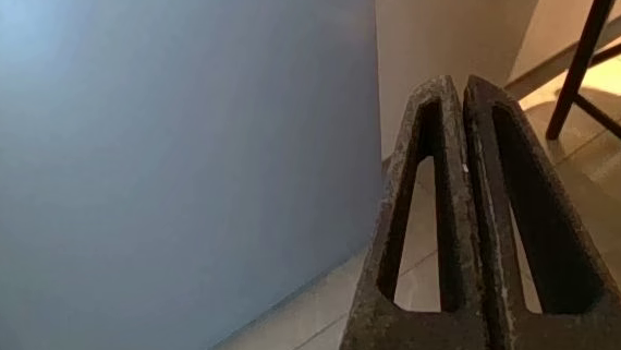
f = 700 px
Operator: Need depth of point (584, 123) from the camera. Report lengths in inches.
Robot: Looks like 54.6 in.
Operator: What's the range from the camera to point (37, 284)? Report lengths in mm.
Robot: It's about 854 mm away.
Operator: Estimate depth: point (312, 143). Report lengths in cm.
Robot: The camera is 98.4 cm from point (312, 143).
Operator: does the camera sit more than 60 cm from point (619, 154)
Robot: Yep
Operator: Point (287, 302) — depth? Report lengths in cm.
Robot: That's 120.1 cm.
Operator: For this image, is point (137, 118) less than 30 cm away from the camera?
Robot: Nope
